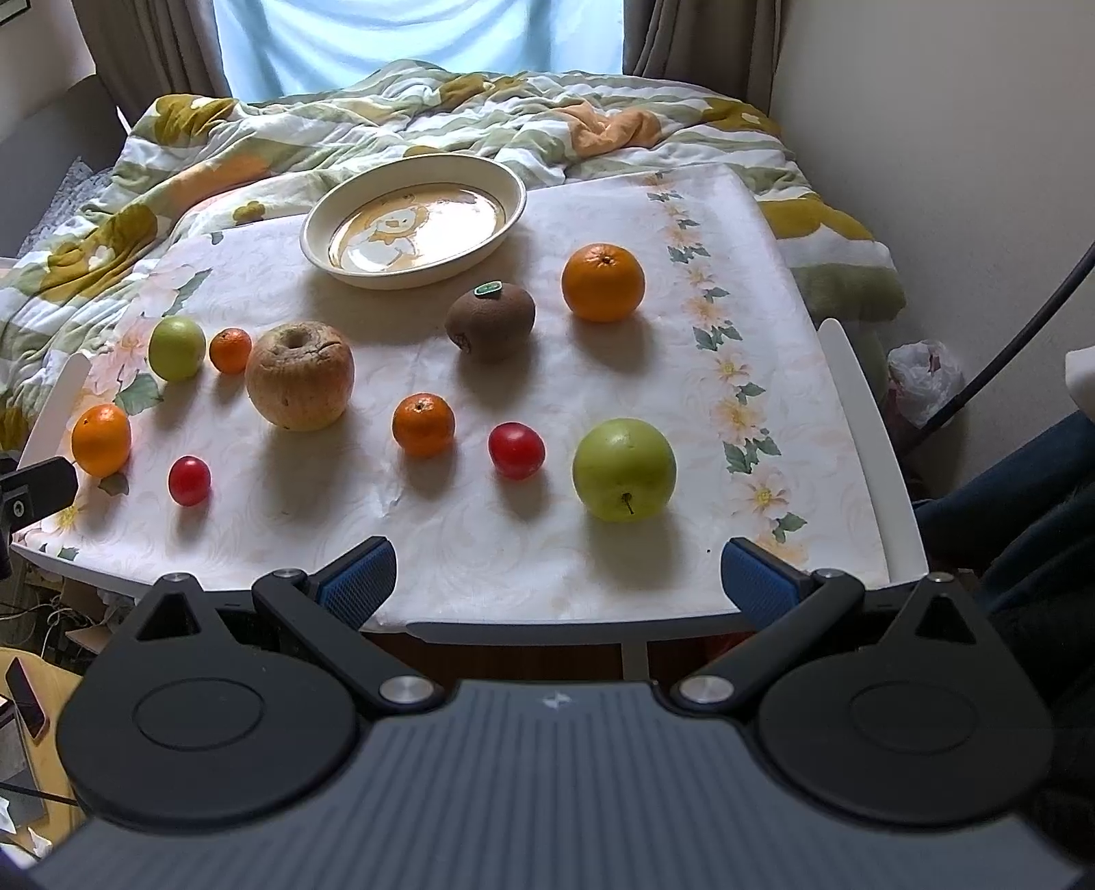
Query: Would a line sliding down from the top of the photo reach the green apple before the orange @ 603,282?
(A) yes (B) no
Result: (B) no
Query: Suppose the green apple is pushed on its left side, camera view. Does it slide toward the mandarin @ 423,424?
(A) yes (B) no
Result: (B) no
